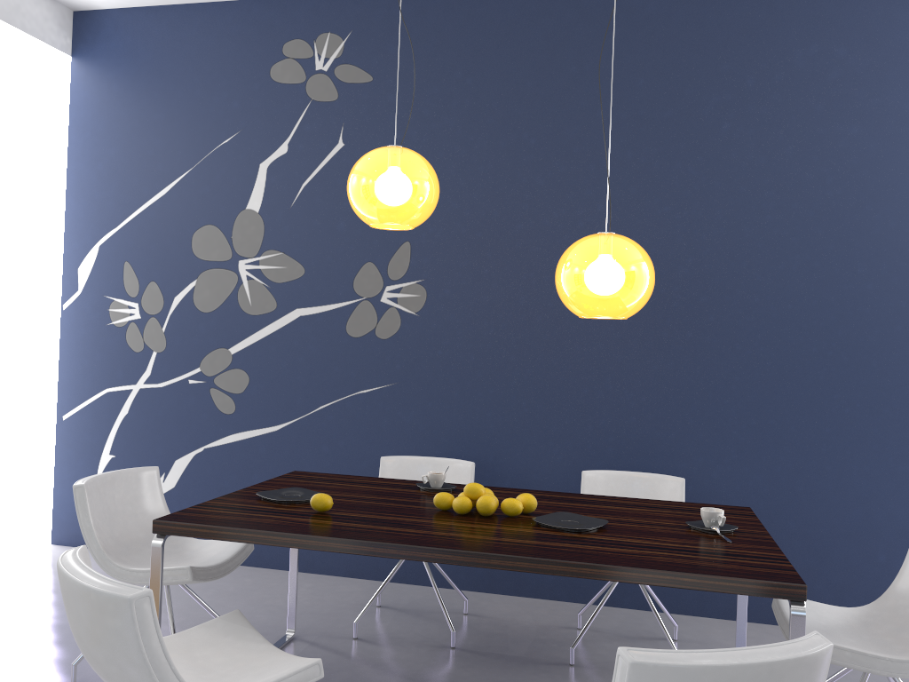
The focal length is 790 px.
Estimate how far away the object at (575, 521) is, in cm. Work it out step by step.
Endpoints: (535, 517), (602, 527)
Real size ≈ 24.2 cm
Size in pixels = √((602 - 535)² + (527 - 517)²) = 68 px
Depth = focal length × real size / size in pixels = 790 × 24.2 / 68 = 281.1 cm
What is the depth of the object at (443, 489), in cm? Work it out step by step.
Endpoints: (417, 487), (455, 487)
Real size ≈ 16.7 cm
Size in pixels = 455 - 417 = 38 px
Depth = focal length × real size / size in pixels = 790 × 16.7 / 38 = 347.2 cm
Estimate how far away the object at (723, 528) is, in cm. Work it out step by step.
Endpoints: (685, 523), (737, 529)
Real size ≈ 18.6 cm
Size in pixels = √((737 - 685)² + (529 - 523)²) = 52 px
Depth = focal length × real size / size in pixels = 790 × 18.6 / 52 = 282.6 cm
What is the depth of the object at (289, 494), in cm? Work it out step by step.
Endpoints: (256, 494), (314, 494)
Real size ≈ 22.9 cm
Size in pixels = 314 - 256 = 58 px
Depth = focal length × real size / size in pixels = 790 × 22.9 / 58 = 311.9 cm
